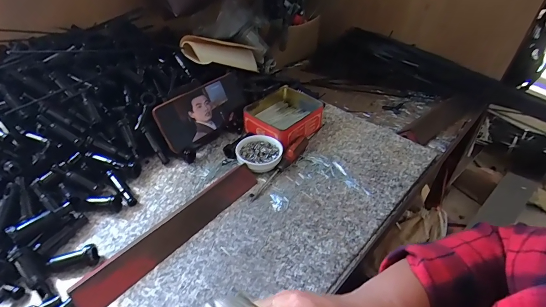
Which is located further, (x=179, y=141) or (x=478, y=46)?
(x=478, y=46)

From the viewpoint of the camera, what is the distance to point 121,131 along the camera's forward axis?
48.3 cm

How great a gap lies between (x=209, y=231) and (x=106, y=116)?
0.875 ft

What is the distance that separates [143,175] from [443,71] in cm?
68.4

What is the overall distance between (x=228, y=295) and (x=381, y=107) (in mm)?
536

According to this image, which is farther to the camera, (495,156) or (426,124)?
(495,156)

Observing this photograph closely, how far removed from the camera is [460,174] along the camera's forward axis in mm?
1564

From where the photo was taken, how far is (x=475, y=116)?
67.2cm

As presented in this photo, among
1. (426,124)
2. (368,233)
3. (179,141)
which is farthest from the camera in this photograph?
(426,124)

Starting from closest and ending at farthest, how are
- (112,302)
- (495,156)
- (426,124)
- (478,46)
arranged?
1. (112,302)
2. (426,124)
3. (478,46)
4. (495,156)

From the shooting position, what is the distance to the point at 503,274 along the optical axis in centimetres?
29.6

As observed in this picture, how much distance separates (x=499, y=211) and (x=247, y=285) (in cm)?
151.2

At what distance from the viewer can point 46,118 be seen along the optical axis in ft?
1.484

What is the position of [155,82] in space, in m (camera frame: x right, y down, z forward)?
(-0.214, -0.130, 0.565)

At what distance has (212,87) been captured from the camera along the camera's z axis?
53.4 centimetres

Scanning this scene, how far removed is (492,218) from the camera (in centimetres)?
138.8

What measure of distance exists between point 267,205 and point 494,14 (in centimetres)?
83.2

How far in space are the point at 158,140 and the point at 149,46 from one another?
0.218 meters

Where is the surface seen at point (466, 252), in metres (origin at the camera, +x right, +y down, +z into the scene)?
(0.192, 0.098, 0.306)

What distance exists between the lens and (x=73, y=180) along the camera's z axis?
0.431 m

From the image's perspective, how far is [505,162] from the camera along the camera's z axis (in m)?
1.563

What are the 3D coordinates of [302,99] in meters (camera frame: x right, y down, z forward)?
(0.060, -0.108, 0.617)

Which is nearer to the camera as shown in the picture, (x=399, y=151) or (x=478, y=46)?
(x=399, y=151)
